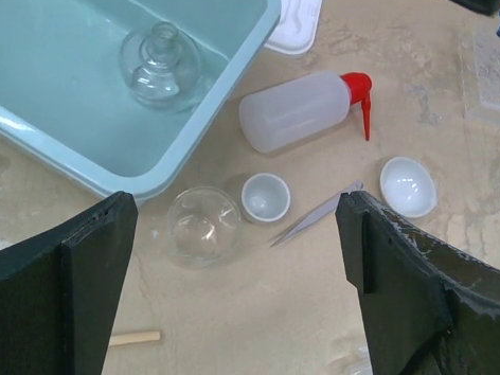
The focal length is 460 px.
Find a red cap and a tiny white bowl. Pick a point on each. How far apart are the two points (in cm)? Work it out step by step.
Red cap: at (358, 81), depth: about 48.8 cm
Tiny white bowl: at (405, 179), depth: about 48.2 cm
Offset in the image plane: about 11.5 cm
Depth offset = 48.8 - 48.2 = 0.6 cm
Straight-line distance = sqrt(offset in the image plane^2 + depth offset^2) = sqrt(11.5^2 + 0.6^2) = 11.5 cm
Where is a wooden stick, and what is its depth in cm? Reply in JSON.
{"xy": [143, 337], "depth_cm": 36.0}
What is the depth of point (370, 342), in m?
0.123
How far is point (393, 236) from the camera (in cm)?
10.3
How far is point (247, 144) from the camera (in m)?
0.466
